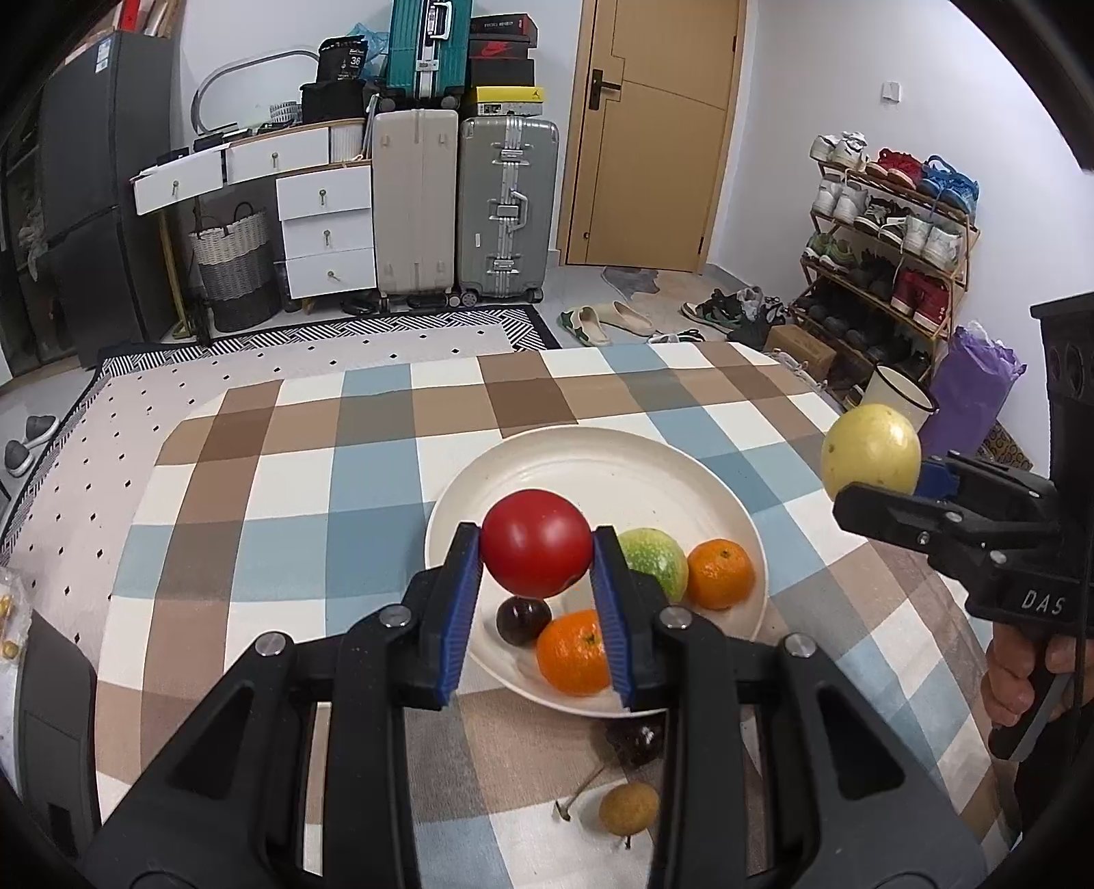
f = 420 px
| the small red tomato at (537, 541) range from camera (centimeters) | 11.0 |
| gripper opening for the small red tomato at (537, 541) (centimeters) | 3.1 |
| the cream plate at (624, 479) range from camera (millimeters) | 298 |
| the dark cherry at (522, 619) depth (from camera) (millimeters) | 190 |
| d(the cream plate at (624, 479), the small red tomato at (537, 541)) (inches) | 7.8 |
